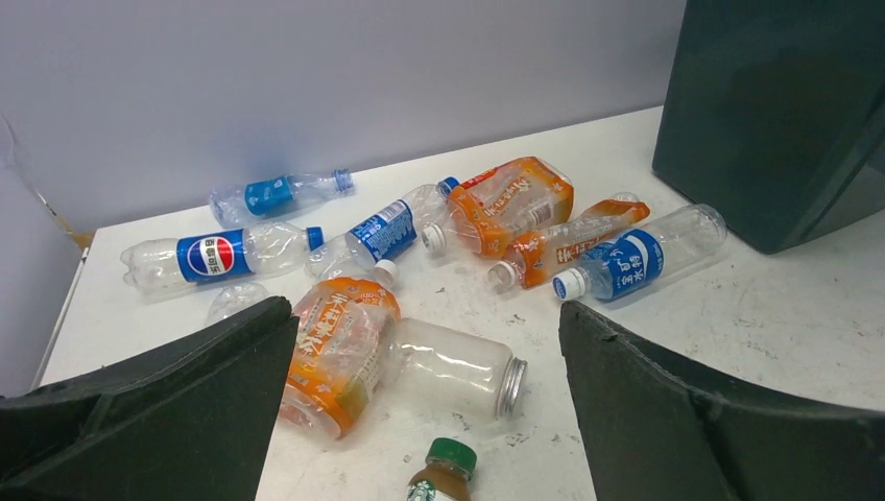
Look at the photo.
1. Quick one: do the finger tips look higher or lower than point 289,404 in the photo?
higher
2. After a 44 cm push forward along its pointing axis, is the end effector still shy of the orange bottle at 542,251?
no
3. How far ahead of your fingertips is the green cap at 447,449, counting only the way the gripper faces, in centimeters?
2.8
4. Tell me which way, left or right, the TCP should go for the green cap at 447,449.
right
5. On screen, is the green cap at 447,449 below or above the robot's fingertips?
below
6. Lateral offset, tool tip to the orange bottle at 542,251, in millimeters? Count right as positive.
116
